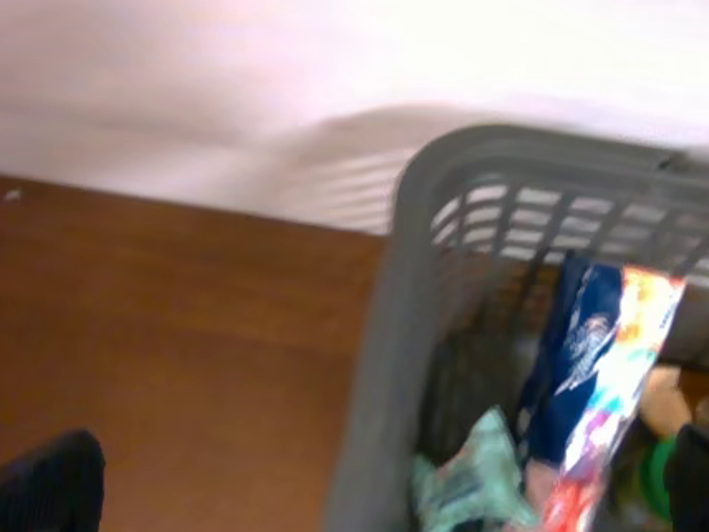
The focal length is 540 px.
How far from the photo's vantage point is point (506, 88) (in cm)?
40.7

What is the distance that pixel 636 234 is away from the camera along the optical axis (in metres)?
0.369

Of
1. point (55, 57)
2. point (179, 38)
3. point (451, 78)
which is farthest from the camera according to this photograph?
point (55, 57)

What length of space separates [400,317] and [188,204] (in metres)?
0.451

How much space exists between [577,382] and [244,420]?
1.052 feet

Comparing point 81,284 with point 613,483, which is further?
point 81,284

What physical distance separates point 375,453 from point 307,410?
28.3 centimetres

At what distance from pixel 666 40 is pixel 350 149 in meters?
0.276

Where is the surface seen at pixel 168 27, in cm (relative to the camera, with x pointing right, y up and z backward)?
(-14.5, 18.8, -43.6)

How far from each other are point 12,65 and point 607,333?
0.559 metres

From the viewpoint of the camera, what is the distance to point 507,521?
0.389 metres

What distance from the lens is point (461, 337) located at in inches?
20.81

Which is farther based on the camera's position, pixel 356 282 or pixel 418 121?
pixel 356 282

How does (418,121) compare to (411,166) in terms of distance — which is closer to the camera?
(411,166)

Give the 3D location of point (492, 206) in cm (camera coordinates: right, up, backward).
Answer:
(9.8, 4.2, -37.3)

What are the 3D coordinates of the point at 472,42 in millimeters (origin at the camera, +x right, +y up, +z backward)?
(85, 161, -380)

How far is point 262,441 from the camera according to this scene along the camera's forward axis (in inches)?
20.61

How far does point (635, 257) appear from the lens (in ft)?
1.279

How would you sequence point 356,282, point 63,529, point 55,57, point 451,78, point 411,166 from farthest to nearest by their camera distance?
point 356,282
point 55,57
point 451,78
point 411,166
point 63,529

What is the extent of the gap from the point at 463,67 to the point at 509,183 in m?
0.110

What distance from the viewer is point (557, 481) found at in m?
0.373

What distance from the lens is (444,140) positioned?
0.339 meters

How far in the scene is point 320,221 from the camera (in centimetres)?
63.4
